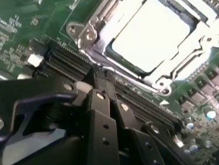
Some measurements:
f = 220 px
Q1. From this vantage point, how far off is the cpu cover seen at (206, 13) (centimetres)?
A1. About 15.8 centimetres.

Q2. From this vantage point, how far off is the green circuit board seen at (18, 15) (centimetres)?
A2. About 15.2 centimetres.

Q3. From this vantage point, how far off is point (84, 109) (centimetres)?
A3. About 11.0 centimetres.

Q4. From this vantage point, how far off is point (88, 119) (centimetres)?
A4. About 9.4 centimetres.

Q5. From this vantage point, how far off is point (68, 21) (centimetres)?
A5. About 15.7 centimetres.

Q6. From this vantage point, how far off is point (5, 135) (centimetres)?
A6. About 6.4 centimetres.

